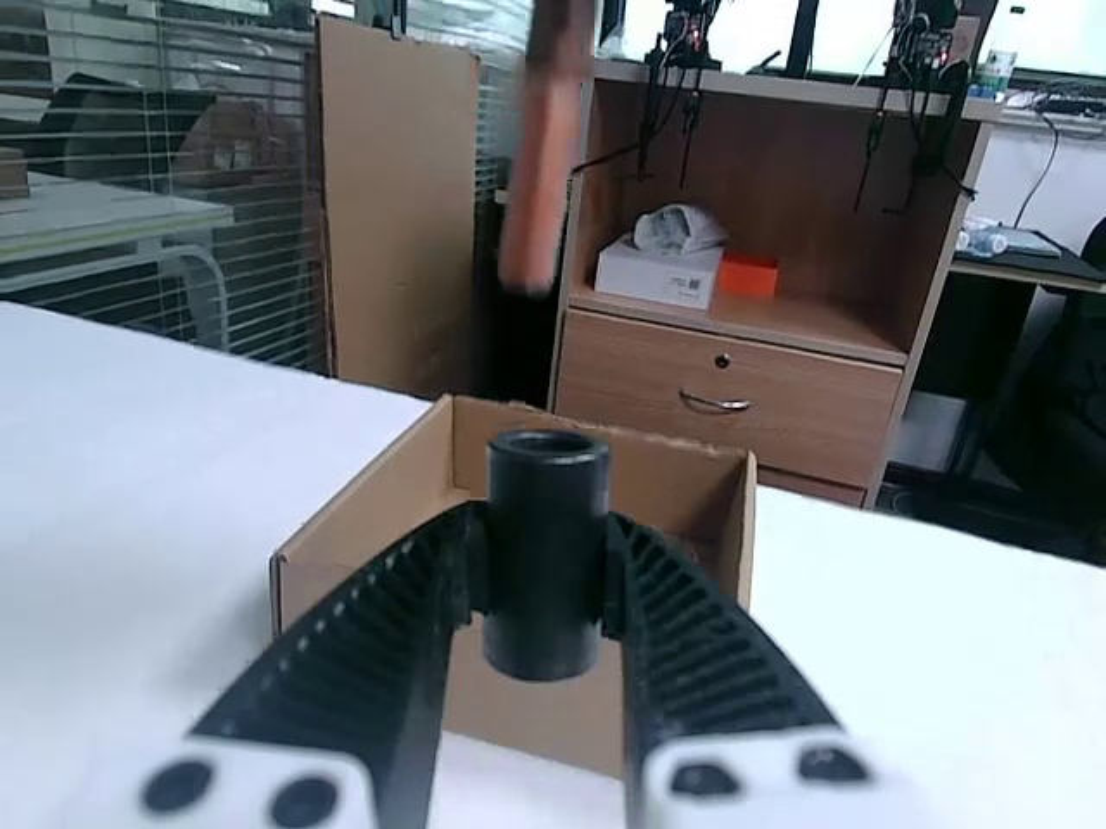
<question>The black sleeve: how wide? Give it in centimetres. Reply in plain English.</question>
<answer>The black sleeve: about 1.8 cm.</answer>
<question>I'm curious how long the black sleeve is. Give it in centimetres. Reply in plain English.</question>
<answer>Roughly 3.9 cm at its longest.</answer>
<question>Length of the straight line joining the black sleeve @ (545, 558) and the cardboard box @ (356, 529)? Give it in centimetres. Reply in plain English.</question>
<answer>17.8 cm or so.</answer>
